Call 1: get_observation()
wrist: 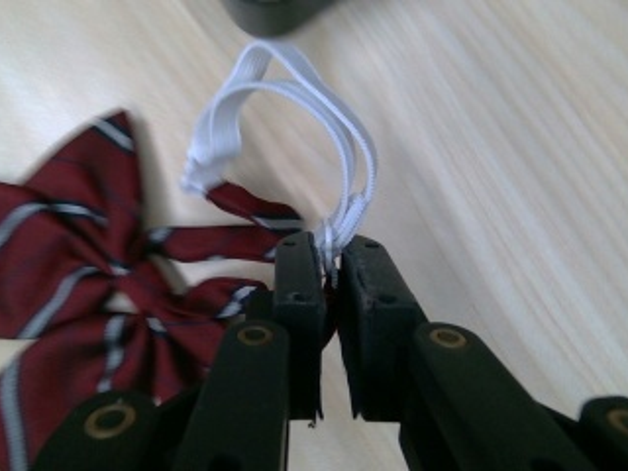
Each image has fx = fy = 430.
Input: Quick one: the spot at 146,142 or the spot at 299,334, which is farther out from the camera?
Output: the spot at 146,142
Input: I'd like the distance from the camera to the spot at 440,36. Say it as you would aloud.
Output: seventeen centimetres
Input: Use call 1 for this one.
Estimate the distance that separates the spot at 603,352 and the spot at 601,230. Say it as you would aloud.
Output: five centimetres
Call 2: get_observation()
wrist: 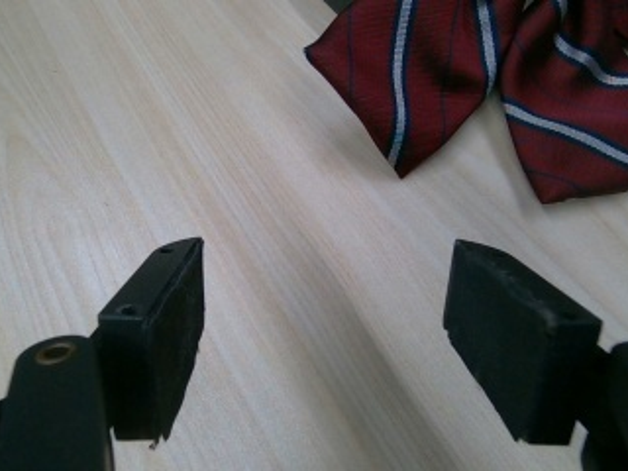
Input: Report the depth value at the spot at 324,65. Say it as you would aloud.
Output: fifteen centimetres
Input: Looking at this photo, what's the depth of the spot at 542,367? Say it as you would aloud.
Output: seven centimetres
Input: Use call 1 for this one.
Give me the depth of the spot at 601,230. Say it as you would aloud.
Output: seventeen centimetres
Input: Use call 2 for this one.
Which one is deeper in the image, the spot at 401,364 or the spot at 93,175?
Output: the spot at 93,175
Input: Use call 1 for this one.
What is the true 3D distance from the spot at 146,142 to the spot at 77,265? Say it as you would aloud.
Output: six centimetres
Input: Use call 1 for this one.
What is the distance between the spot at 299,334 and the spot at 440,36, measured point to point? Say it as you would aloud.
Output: fourteen centimetres
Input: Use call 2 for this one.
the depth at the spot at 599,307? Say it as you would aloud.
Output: fifteen centimetres
